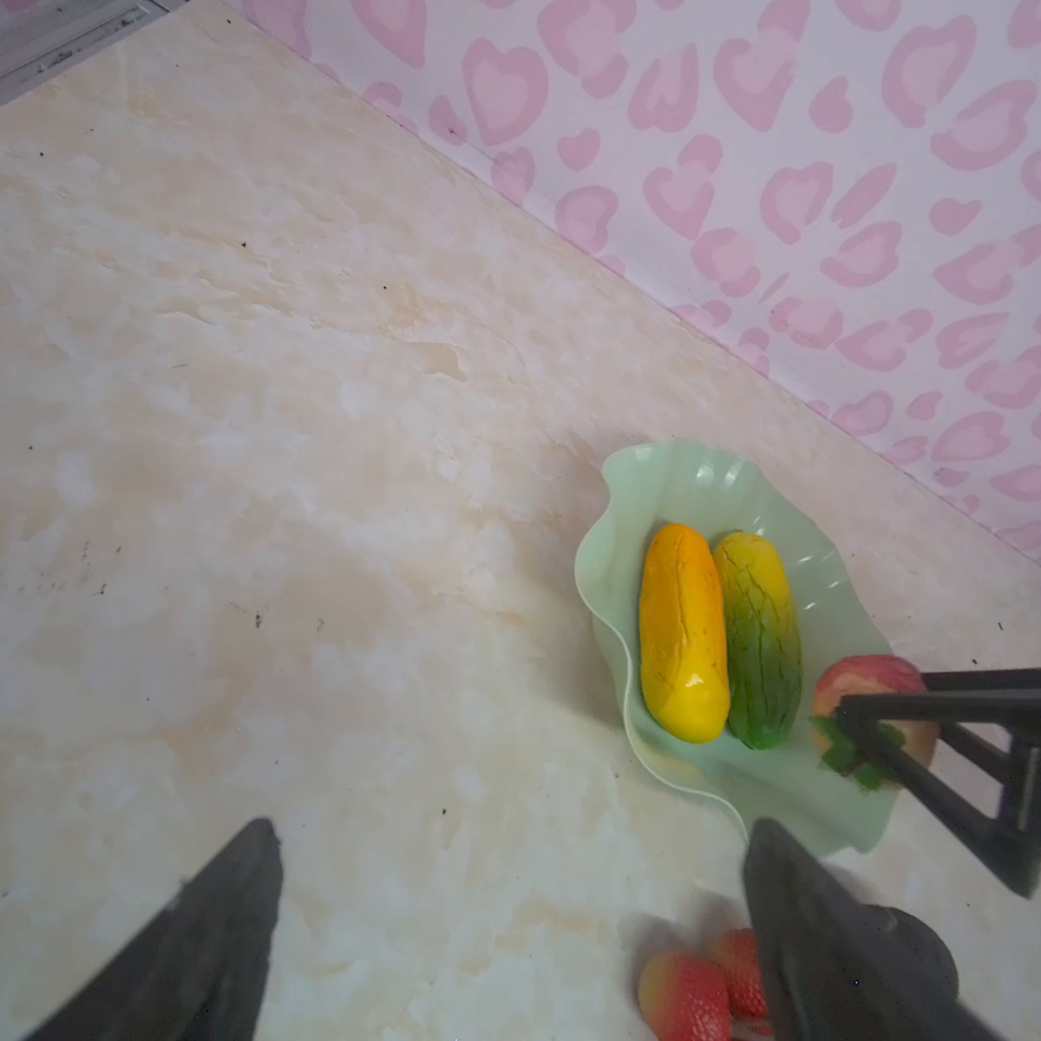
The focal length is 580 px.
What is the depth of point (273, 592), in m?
0.265
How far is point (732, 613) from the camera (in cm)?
35.2
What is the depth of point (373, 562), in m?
0.296
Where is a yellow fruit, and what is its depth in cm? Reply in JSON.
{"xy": [682, 616], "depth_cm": 32.2}
